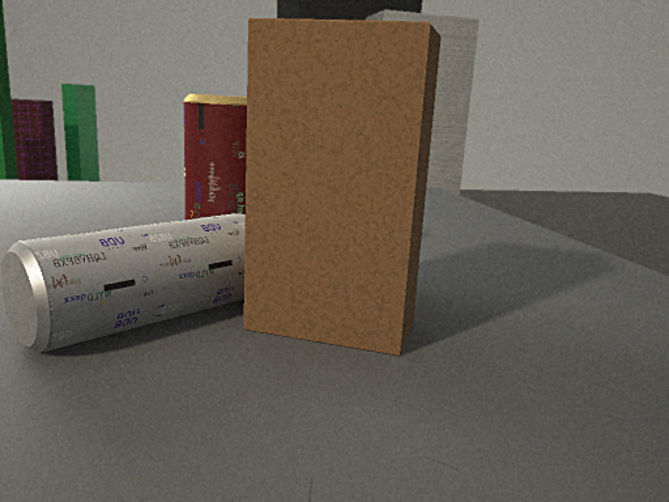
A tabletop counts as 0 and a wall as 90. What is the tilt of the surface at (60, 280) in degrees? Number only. 60
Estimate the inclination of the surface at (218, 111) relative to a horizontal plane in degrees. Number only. 90
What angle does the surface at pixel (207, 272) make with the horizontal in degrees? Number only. 82
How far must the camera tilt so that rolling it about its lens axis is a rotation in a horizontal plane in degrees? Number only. 75
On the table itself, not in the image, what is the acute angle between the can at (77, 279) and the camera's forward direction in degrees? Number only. 43
